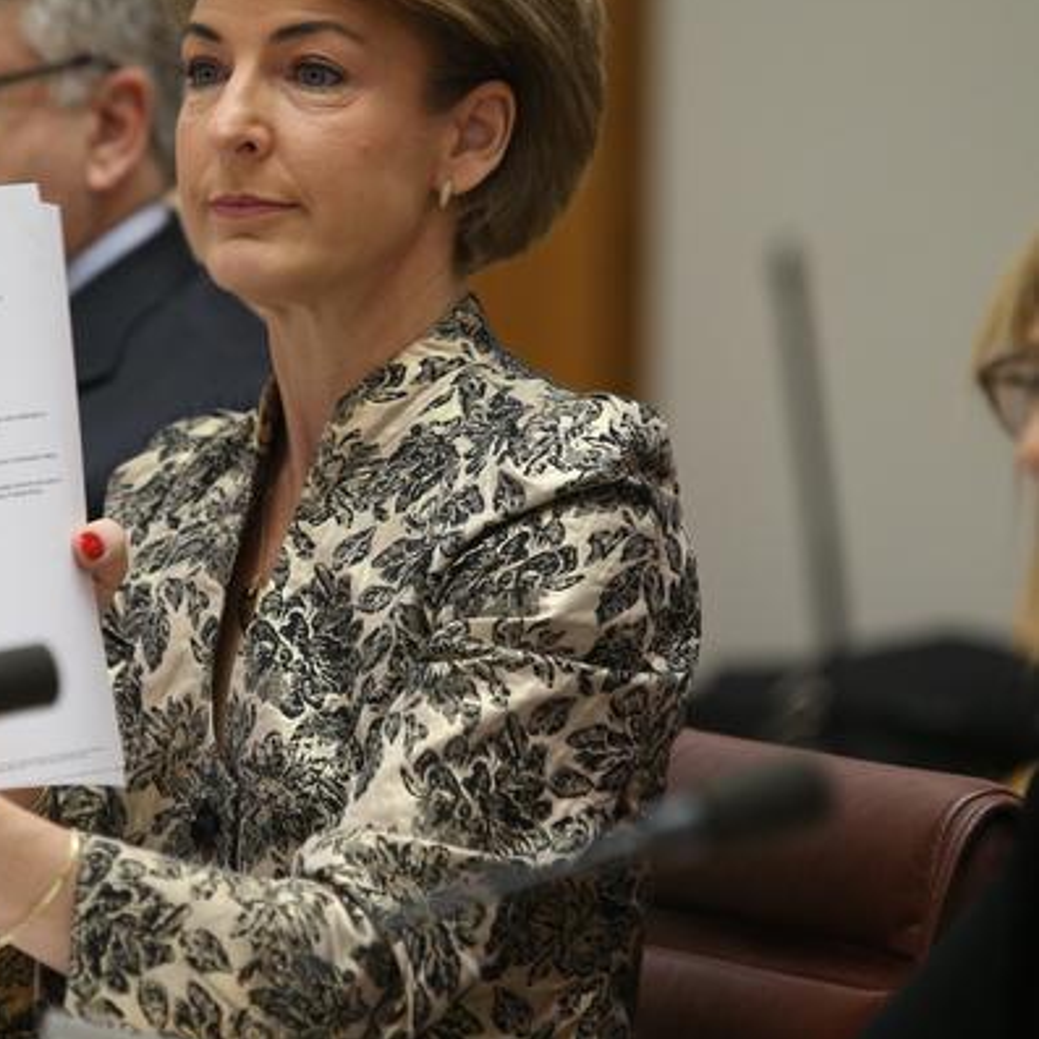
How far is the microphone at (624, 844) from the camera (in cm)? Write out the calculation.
Edge pixels: (405, 905), (834, 796)
Actual span across the view ≈ 18.3 cm
Span in pixels = √((834 - 405)² + (905 - 796)²) = 443 px
Focal length ≈ 9340 px
Depth = focal length · actual span / span in pixels = 9340 · 18.3 / 443 = 385.8 cm
